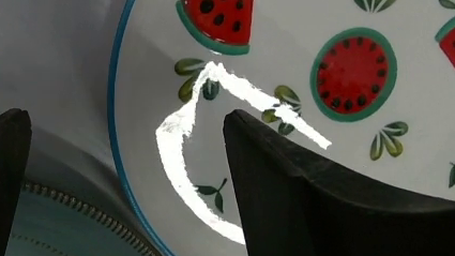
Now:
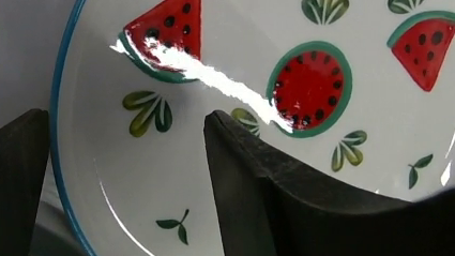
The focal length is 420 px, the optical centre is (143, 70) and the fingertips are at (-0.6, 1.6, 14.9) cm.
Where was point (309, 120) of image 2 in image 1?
[351, 105]
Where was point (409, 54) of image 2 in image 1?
out of view
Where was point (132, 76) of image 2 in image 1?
[185, 43]
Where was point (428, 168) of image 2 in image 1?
out of view
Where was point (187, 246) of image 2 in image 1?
[222, 214]
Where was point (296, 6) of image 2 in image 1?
out of view
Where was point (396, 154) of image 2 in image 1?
[438, 150]
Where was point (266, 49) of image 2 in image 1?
[313, 31]
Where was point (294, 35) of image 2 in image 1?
[342, 20]
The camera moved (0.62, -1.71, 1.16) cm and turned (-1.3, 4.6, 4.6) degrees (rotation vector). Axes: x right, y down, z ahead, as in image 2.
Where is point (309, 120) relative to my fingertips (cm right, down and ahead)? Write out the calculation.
Match in image 1: (351, 105)
Lens distortion: small
Without the rotation = (351, 105) rotated by (1.3, -4.6, -4.6) degrees = (312, 80)
Disparity in y = 80 - 120 = -40 px
Pixels from centre = 80 - 70 = 10 px
Depth = (focal length * move down - pixels from centre * move ahead) / disparity = (420 * (-1.71) - 10 * 1.16) / (-40) = (-718.2 - 11.6) / (-40) = -729.8 / (-40) = 18.2 cm
Right of the camera = (x - centre x) * depth / focal length = (309 - 143) * 18.2 / 420 = 7.2 cm
Down from the camera = (y - centre y) * depth / focal length = (120 - 70) * 18.2 / 420 = 2.2 cm
From the fingertips = (right, down, depth) - fingertips = (7.2, 2.2, 18.2) - (-0.6, 1.6, 14.9) = (7.8, 0.6, 3.3) cm
Between the fingers? no
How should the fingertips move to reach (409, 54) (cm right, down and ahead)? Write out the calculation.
Match in image 1: out of view, so can't triangulate
Depth by eye: about 18.6 cm
Right of the camera = (x - centre x) * depth / focal length = (409 - 143) * 18.6 / 420 = 11.8 cm
Down from the camera = (y - centre y) * depth / focal length = (54 - 70) * 18.6 / 420 = -0.7 cm
From the fingertips = (right, down, depth) - fingertips = (11.8, -0.7, 18.6) - (-0.6, 1.6, 14.9) = (12.4, -2.3, 3.7) cm
Between the fingers? no
